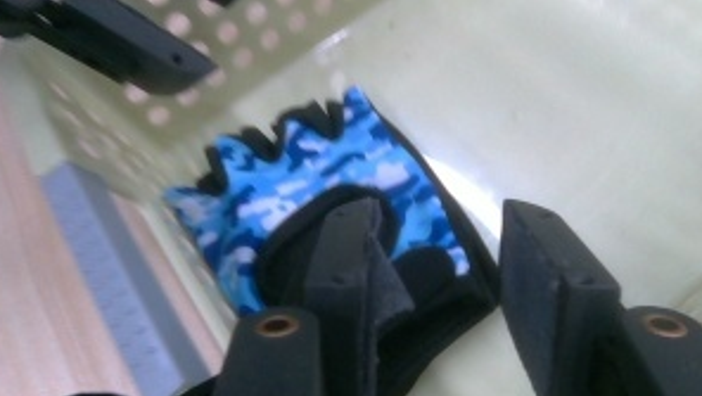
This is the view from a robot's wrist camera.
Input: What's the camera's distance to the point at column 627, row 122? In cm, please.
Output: ~20.8 centimetres
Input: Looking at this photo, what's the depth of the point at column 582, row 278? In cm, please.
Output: ~7.1 centimetres
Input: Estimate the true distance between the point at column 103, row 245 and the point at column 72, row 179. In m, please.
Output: ~0.025 metres
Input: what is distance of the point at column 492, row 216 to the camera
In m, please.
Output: ~0.204 metres
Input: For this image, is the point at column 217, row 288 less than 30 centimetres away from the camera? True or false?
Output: true
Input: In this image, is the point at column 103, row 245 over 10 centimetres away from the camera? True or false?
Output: true
